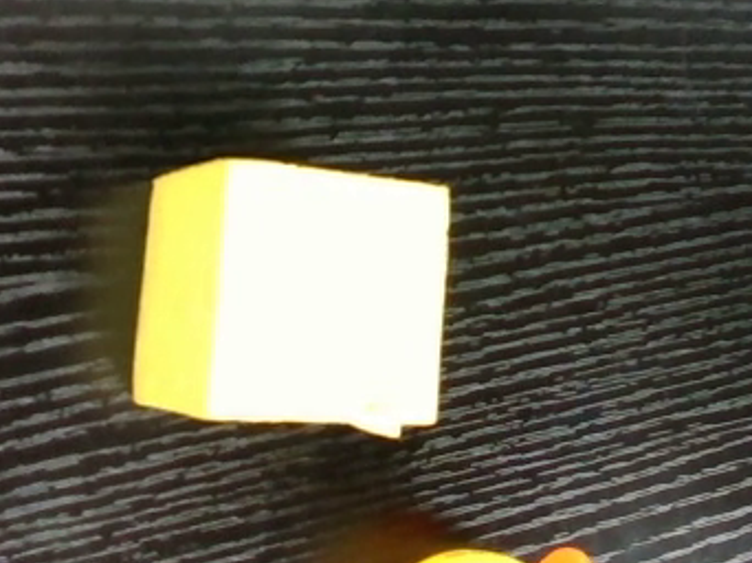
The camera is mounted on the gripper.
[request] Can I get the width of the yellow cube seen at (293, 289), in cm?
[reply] 4.9 centimetres
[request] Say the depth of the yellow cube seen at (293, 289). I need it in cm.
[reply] 19.0 centimetres
